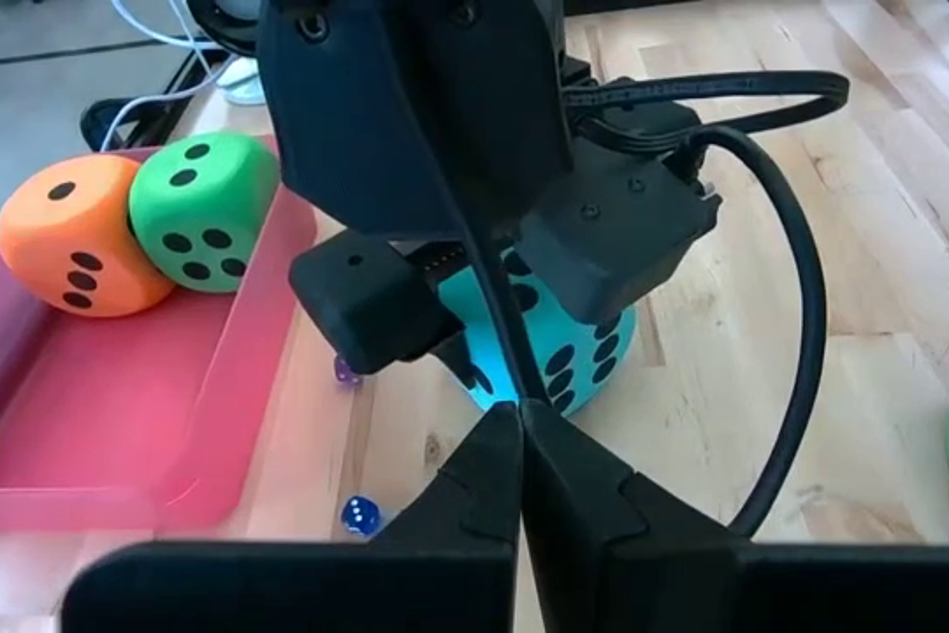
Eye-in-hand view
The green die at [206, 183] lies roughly 299mm from the fingertips.
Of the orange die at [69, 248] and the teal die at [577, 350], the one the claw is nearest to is the teal die.
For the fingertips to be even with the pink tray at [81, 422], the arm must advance 199mm.
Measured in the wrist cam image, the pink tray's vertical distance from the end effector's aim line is 116mm down.
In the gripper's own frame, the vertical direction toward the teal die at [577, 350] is down.
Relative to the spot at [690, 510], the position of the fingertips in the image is higher.
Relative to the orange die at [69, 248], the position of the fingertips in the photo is lower.
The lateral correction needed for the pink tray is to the left.
